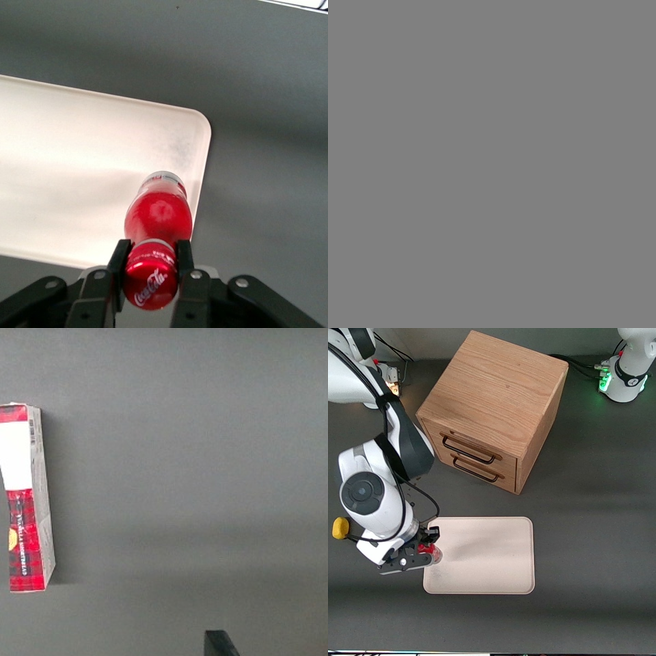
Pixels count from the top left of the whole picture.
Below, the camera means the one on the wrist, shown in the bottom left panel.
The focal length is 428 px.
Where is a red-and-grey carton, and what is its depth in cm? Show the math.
Pixel: (23, 497)
Edge pixels: (14, 402), (35, 591)
Size in the image = √((35 − 14)² + (591 − 402)²) = 190 px
Actual size ≈ 21.9 cm
Distance = focal length × actual size / size in the image = 428 × 21.9 / 190 = 49.3 cm
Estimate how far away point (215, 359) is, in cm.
50.2
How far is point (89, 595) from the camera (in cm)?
55.8
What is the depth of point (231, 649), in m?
0.122
